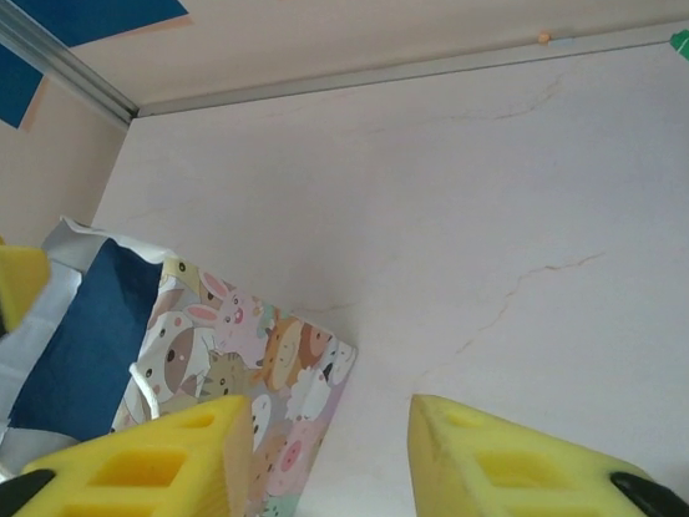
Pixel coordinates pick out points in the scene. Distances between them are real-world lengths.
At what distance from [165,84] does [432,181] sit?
1.599ft

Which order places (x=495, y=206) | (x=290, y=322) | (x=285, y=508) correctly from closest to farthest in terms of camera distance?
(x=290, y=322) → (x=285, y=508) → (x=495, y=206)

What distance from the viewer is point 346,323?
49.7cm

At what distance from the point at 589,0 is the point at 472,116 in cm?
15.3

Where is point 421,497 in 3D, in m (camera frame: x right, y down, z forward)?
(0.013, 0.041, 0.086)

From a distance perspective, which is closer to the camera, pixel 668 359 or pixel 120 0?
pixel 668 359

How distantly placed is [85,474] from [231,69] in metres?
0.707

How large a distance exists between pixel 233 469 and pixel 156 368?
7.34 inches

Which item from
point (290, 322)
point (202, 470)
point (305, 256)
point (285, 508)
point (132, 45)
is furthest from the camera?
point (132, 45)

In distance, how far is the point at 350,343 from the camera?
487 millimetres

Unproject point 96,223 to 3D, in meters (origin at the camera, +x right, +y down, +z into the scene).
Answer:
(-0.384, -0.054, 0.738)

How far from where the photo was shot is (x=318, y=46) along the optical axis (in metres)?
0.613

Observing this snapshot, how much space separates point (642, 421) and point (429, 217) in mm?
248

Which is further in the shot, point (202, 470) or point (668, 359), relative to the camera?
point (668, 359)

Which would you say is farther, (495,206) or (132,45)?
(132,45)

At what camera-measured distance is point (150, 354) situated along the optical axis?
0.797ft

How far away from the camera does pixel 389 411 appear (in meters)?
0.447

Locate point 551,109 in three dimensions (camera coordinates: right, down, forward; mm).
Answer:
(205, -148, 488)

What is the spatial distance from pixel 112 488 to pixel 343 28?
1.969ft

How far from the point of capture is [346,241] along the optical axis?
533 mm

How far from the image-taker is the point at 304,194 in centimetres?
58.1

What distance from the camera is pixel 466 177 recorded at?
500 millimetres

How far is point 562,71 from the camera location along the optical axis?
49.7cm
